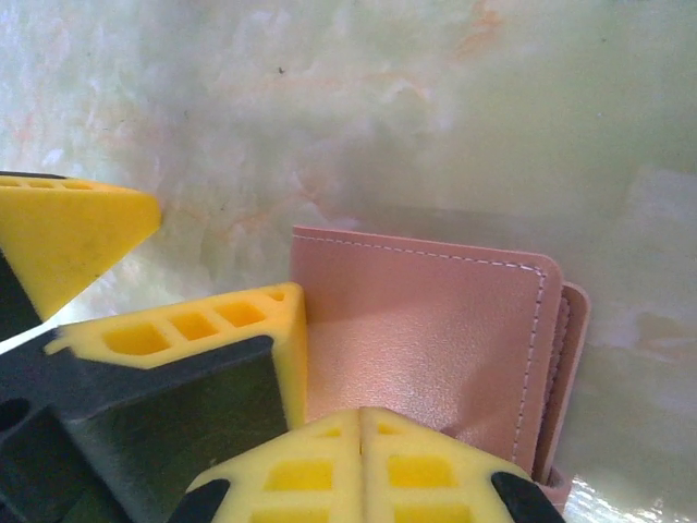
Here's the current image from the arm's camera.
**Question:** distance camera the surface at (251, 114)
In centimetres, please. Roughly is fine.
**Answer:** Close to 15 cm.

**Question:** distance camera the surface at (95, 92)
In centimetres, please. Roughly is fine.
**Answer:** Close to 21 cm.

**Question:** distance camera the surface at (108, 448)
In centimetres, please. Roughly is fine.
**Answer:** Close to 6 cm.

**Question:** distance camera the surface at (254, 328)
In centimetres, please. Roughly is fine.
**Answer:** Close to 9 cm.

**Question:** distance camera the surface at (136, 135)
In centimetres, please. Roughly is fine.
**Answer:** Close to 19 cm.

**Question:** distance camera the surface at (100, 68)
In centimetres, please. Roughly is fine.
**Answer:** Close to 20 cm.

